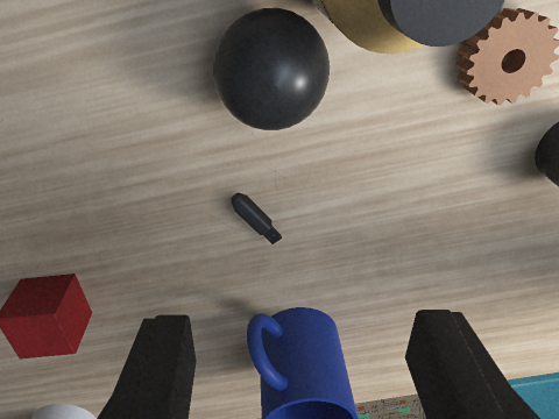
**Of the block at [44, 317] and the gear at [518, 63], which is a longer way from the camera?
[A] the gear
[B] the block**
B

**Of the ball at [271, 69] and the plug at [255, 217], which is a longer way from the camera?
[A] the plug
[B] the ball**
A

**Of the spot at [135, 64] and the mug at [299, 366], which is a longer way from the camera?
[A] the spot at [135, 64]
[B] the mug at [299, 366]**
B

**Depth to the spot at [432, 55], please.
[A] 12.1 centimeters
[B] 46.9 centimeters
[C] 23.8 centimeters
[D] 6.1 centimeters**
C

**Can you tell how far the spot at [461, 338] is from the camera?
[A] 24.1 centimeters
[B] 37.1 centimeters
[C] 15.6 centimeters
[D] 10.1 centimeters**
D

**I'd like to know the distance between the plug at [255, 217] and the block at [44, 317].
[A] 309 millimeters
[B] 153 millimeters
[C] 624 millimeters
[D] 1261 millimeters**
B

